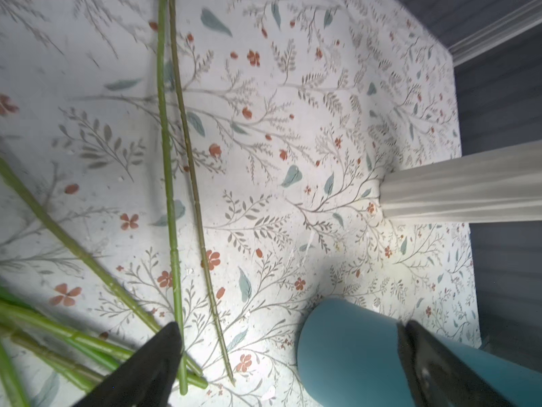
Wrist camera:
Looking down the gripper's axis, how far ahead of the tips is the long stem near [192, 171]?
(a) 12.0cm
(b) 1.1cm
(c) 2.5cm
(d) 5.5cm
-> (a)
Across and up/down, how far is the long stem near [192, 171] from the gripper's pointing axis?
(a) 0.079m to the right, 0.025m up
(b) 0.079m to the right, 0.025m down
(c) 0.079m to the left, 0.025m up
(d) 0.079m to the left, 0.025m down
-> (c)
